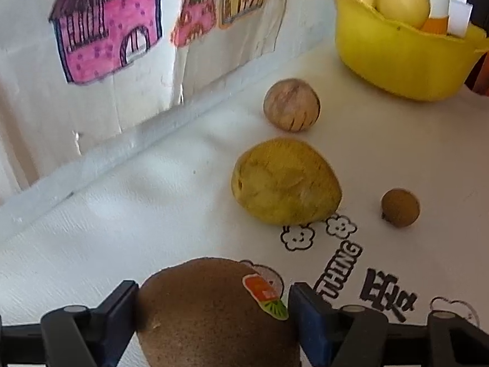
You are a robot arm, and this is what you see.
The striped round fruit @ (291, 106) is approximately 4.7cm in width.
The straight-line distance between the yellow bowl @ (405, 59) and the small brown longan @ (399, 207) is 19.4cm.
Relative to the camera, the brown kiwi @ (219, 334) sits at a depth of 11.8cm.
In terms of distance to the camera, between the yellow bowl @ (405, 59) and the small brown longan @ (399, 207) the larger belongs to the yellow bowl.
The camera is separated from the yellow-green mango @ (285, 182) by 23.3cm.
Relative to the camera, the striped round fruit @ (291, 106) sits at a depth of 33.4cm.
